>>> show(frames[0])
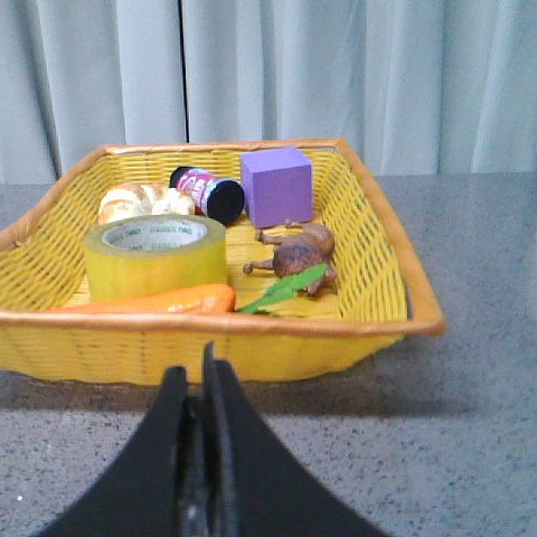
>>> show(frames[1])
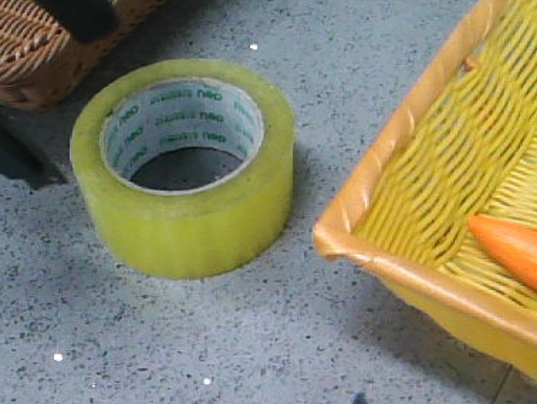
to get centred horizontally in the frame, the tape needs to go right.
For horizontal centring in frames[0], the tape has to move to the right.
